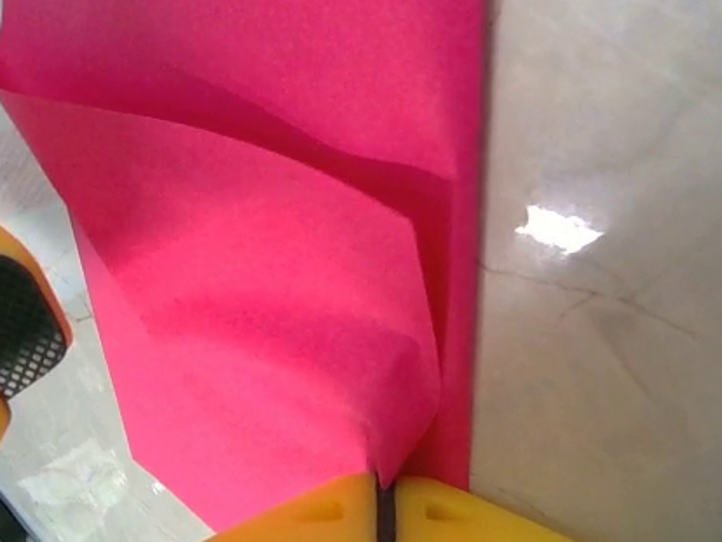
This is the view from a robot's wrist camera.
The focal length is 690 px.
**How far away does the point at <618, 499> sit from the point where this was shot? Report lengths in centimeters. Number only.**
6.9

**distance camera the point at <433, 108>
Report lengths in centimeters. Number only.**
6.4

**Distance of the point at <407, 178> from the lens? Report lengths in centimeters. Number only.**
7.0

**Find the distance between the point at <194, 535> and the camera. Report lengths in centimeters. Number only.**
15.9

